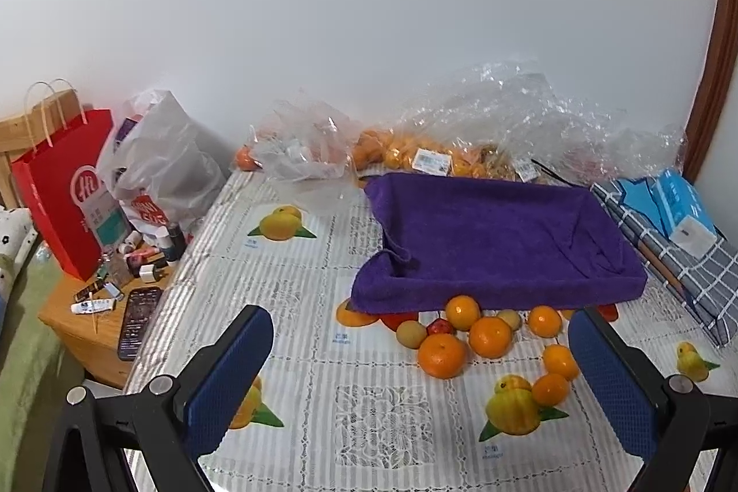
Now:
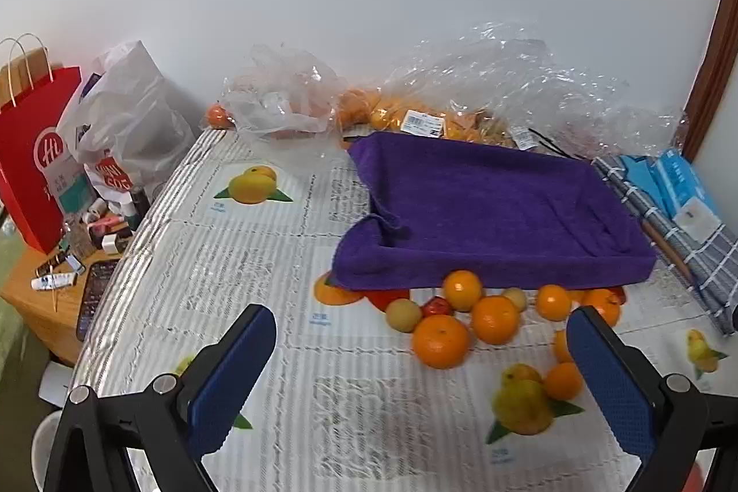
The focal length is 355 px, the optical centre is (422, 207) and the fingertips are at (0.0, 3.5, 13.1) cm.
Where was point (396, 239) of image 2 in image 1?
[406, 269]
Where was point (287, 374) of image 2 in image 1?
[314, 383]
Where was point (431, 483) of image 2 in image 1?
[430, 472]
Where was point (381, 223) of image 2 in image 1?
[392, 256]
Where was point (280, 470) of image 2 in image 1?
[306, 460]
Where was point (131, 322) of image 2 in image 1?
[179, 342]
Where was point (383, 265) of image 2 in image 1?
[394, 292]
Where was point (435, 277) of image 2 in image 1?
[440, 302]
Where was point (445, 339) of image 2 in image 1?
[444, 353]
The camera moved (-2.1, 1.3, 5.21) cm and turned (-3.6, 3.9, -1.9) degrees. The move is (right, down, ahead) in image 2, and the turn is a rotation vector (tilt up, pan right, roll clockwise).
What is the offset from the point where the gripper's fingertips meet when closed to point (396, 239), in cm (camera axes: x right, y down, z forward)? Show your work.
Same point in image 1: (406, 269)
Lens distortion: small
Corrected for the turn = (406, 269) rotated by (3.6, -3.9, 1.9) degrees = (380, 246)
Parallax in x = 380 - 396 = -16 px
Pixels from centre = 380 - 422 = -42 px
Depth = (focal length × move right - pixels from centre × move ahead) / parallax = (355 × (-2.1) - (-42) × 5.21) / (-16) = (-745.5 - (-218.82)) / (-16) = -526.68 / (-16) = 32.9 cm
Right of the camera = (x - centre x) × depth / focal length = (396 - 422) × 32.9 / 355 = -2.4 cm
Down from the camera = (y - centre y) × depth / focal length = (239 - 207) × 32.9 / 355 = 3.0 cm
From the fingertips = (right, down, depth) - fingertips = (-2.4, 3.0, 32.9) - (0.0, 3.5, 13.1) = (-2.4, -0.5, 19.8) cm
If I closed now, would that point be between the fingertips? no
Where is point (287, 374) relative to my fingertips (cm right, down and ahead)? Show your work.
Same point in image 1: (314, 383)
Lens distortion: too large to triangulate
Depth ≈ 21.8 cm
Right of the camera ≈ -9.5 cm
Down from the camera ≈ 11.8 cm
From the fingertips = (right, down, depth) - fingertips = (-9.5, 11.8, 21.8) - (0.0, 3.5, 13.1) = (-9.5, 8.3, 8.7) cm
If I closed now, would that point be between the fingertips? no
